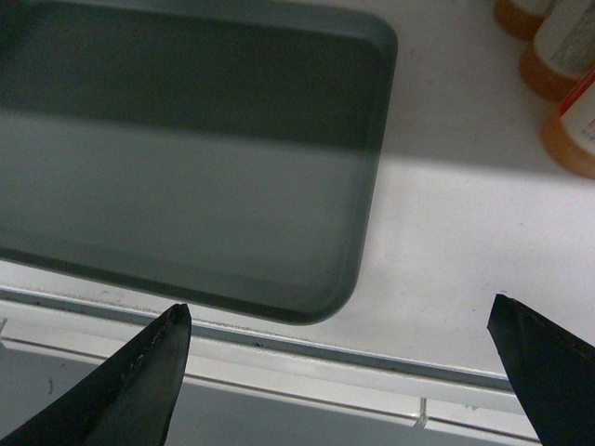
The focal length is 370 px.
Along the gripper's pointing direction, the tray lies ahead of the fingertips by 183 mm.
Measured sideways from the fingers, the position of the tray is 93 mm to the left.
